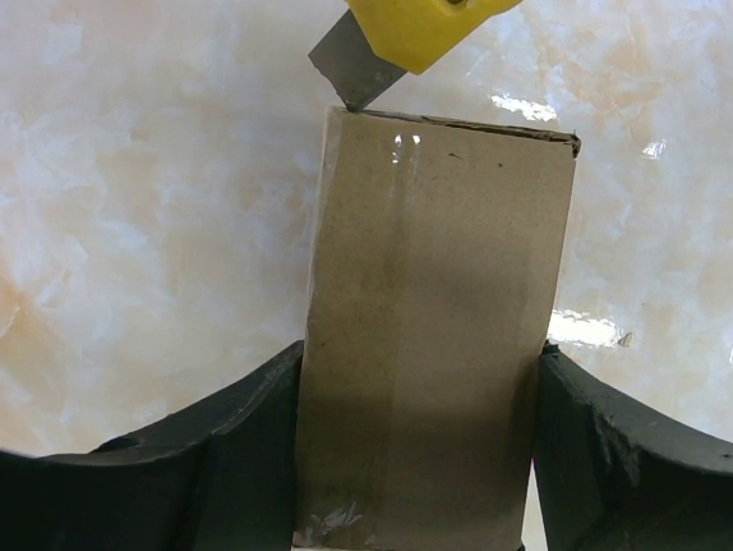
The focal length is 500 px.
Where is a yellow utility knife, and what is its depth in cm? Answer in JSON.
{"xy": [401, 24], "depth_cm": 9.0}
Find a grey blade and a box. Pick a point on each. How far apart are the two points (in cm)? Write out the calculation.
Grey blade: at (359, 74), depth ≈ 10.6 cm
Box: at (441, 221), depth ≈ 11.6 cm
Difference in the image plane ≈ 3.5 cm
Depth difference = 11.6 - 10.6 = 1.0 cm
Distance = sqrt(difference in the image plane^2 + depth difference^2) = sqrt(3.5^2 + 1.0^2) = 3.6 cm
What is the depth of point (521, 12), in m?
0.215
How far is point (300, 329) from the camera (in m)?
0.221
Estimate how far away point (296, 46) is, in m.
0.210
